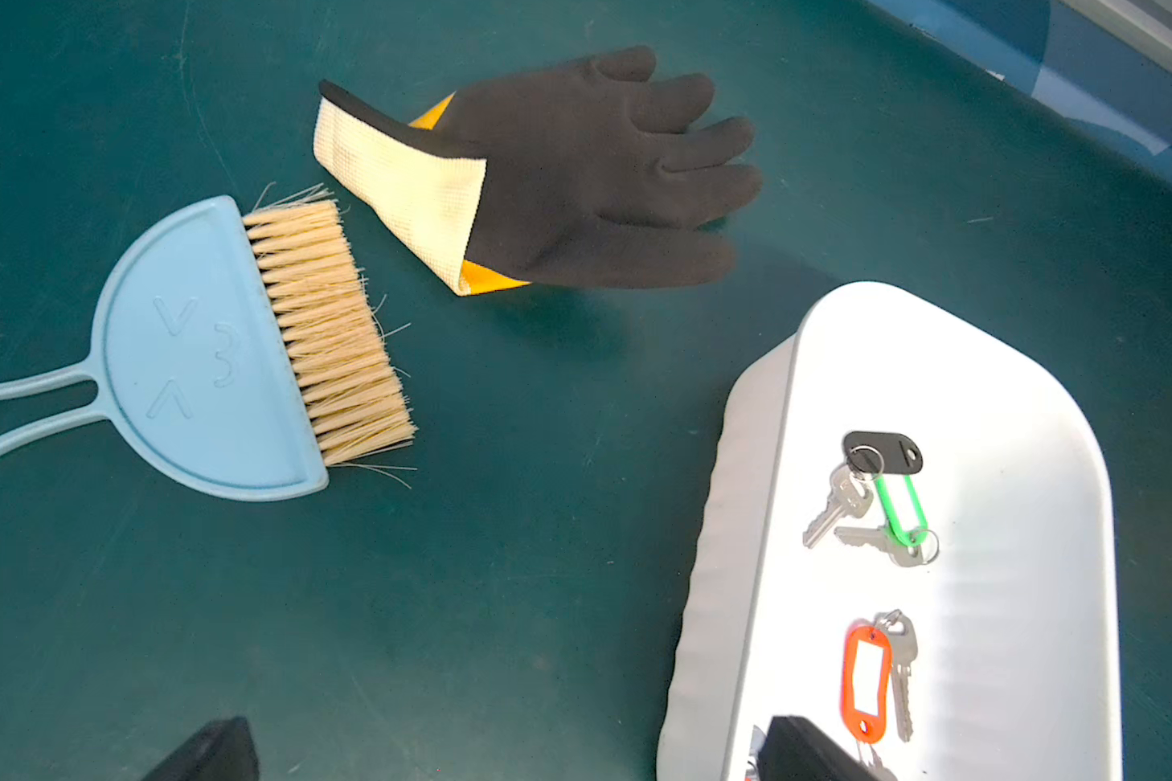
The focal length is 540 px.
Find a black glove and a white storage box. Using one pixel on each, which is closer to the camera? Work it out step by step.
Black glove: pixel (552, 177), depth ≈ 24.6 cm
White storage box: pixel (1008, 764), depth ≈ 22.1 cm
Comparison: 22.1 < 24.6
Closer to the camera: white storage box
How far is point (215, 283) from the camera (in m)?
0.213
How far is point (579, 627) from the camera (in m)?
0.223
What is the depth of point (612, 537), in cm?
23.5
